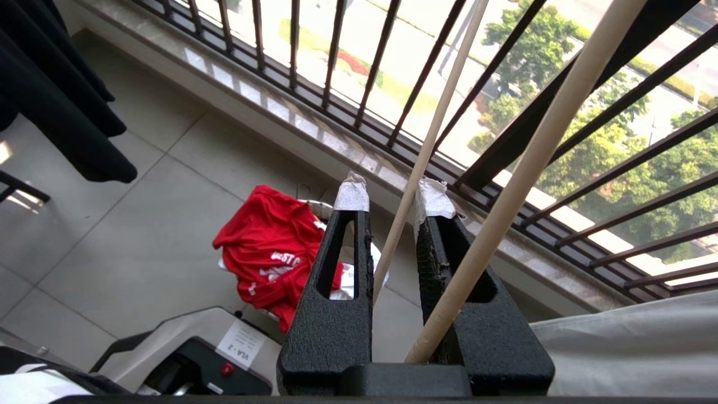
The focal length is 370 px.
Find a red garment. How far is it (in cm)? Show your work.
Pixel: (267, 239)
Edges: (244, 300), (289, 197)
Size in the image = √((289 - 244)² + (300 - 197)²) = 112 px
Physical size ≈ 31.0 cm
Depth = focal length × physical size / size in the image = 370 × 31.0 / 112 = 102.4 cm
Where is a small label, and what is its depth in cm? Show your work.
Pixel: (243, 340)
Edges: (225, 334), (256, 353)
Size in the image = √((256 - 225)² + (353 - 334)²) = 36 px
Physical size ≈ 10.1 cm
Depth = focal length × physical size / size in the image = 370 × 10.1 / 36 = 103.8 cm
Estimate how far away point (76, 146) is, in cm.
72.5
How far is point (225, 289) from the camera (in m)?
1.295
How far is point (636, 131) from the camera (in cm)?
79.0
